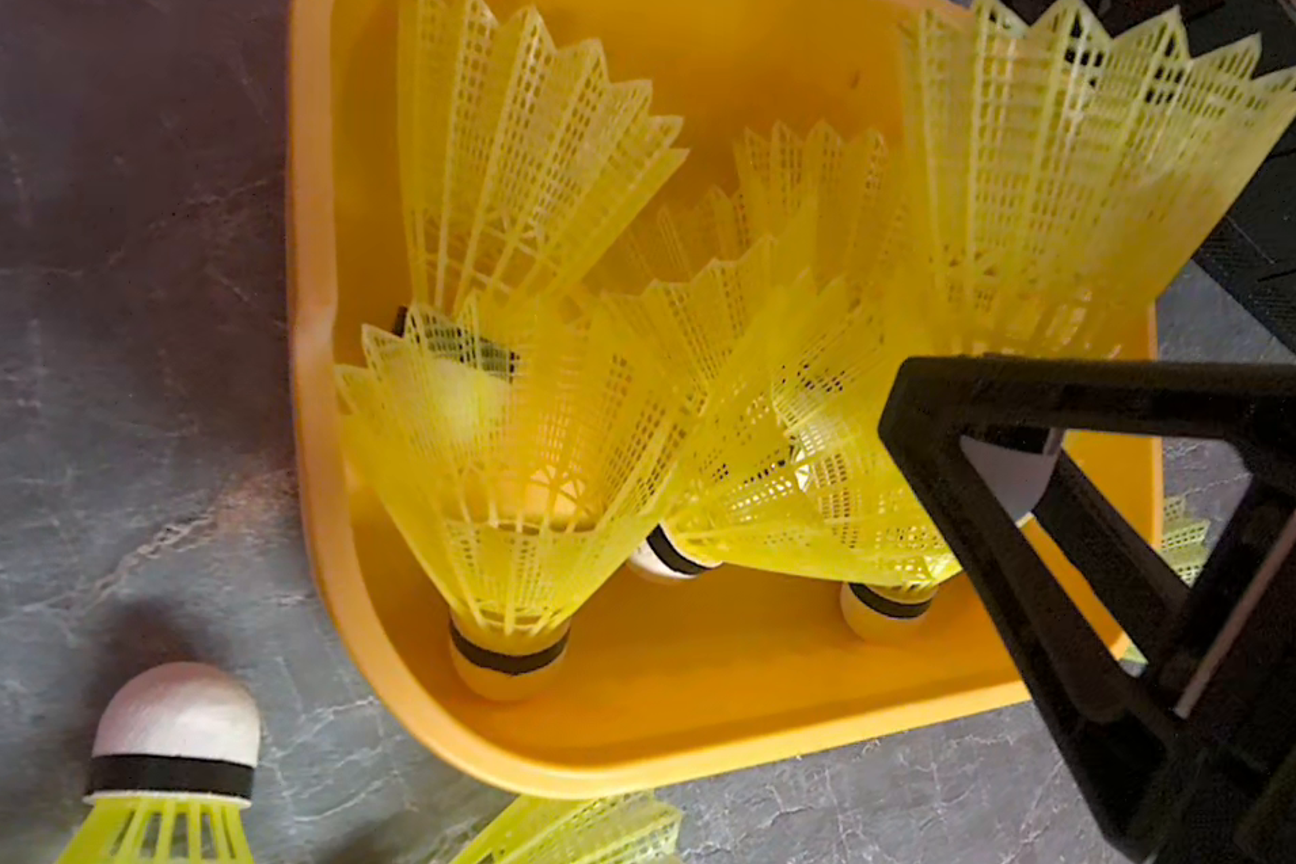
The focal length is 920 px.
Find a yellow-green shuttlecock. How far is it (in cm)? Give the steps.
Location: (539, 156)
Endpoints: (399, 147), (674, 141)
Size in pixels = √((674 − 399)² + (147 − 141)²) = 275 px
Actual size ≈ 5.5 cm
Depth = focal length × actual size ÷ size in pixels = 920 × 5.5 ÷ 275 = 18.4 cm
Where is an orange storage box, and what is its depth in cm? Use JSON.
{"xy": [793, 14], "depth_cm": 21.3}
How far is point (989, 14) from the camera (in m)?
0.153
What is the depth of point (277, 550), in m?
0.194
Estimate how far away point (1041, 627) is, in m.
0.137
